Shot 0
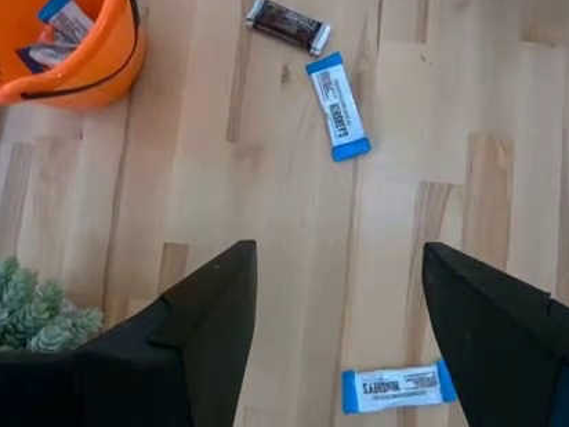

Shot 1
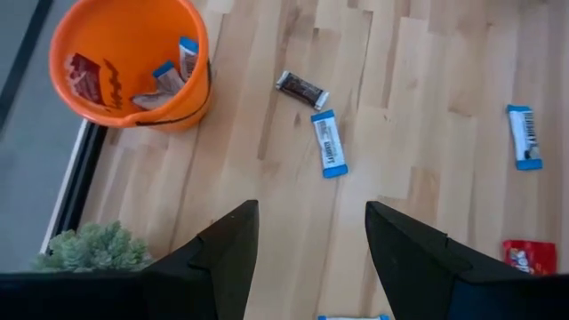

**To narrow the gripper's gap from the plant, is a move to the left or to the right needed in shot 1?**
left

